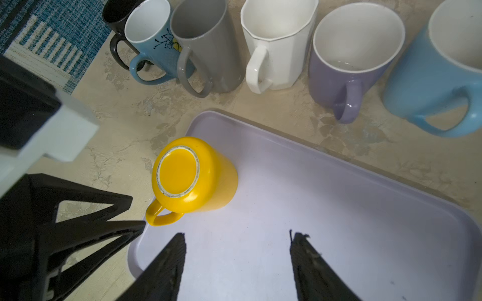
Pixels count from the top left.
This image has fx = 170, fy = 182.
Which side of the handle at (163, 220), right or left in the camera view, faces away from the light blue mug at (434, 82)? Left
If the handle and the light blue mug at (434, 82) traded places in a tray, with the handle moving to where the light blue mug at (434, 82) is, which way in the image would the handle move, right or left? Right
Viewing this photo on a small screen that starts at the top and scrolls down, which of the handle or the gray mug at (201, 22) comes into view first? The gray mug
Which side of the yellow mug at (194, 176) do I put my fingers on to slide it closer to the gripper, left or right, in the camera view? Left
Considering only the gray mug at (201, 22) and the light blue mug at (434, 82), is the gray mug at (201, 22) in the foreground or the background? The background
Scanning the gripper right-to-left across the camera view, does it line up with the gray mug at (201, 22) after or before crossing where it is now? After
